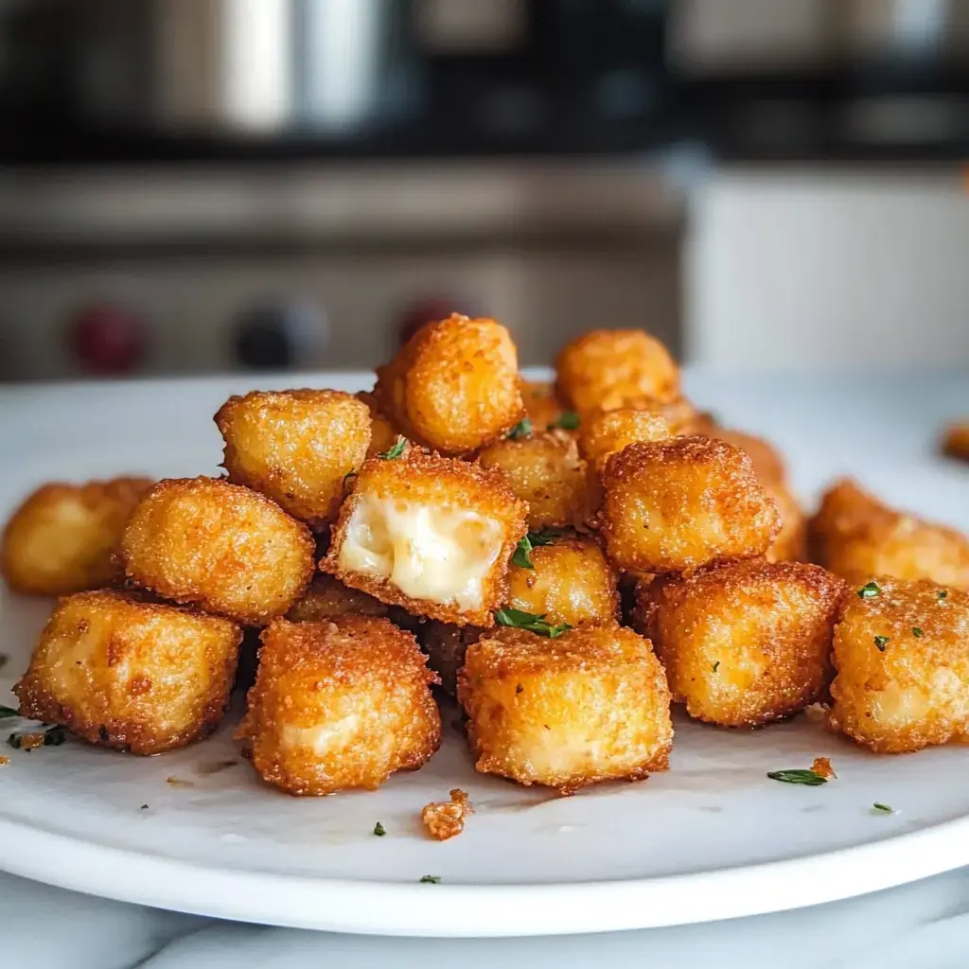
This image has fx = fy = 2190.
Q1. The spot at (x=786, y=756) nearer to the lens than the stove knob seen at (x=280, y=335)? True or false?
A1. true

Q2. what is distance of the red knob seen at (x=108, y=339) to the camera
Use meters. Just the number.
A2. 1.331

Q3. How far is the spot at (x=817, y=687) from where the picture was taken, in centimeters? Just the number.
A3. 56.9

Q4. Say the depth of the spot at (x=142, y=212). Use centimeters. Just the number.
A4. 134.5

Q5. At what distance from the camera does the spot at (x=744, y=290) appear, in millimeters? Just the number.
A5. 1394

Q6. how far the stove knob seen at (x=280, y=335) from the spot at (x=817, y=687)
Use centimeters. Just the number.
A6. 58.5

